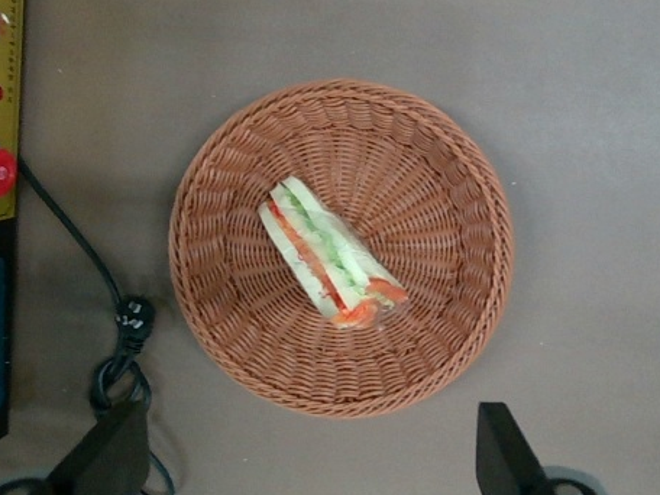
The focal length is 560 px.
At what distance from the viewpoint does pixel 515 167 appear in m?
0.498

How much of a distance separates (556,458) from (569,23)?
411mm

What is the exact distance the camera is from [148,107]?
52.6 centimetres

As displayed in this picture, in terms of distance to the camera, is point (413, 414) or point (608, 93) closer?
point (608, 93)

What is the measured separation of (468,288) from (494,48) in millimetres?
213

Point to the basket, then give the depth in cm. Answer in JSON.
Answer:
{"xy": [217, 311], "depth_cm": 51.7}

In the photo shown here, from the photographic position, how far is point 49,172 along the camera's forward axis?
54.9 cm

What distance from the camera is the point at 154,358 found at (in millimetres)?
576

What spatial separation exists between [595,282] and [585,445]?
0.539 ft

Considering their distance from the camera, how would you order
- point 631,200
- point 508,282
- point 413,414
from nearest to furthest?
point 508,282
point 631,200
point 413,414

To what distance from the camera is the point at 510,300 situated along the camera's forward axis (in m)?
0.523

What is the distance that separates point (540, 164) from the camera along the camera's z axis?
49.5cm

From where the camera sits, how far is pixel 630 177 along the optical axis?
1.602 ft

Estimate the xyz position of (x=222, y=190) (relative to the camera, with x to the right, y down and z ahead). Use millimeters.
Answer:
(-96, -51, 505)

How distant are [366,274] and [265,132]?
0.161 metres

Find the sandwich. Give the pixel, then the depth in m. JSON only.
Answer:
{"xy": [329, 249], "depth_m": 0.432}

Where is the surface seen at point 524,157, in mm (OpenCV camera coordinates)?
(176, -82, 495)

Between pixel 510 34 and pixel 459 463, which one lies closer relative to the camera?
pixel 510 34

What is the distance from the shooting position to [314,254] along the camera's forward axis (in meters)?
0.437
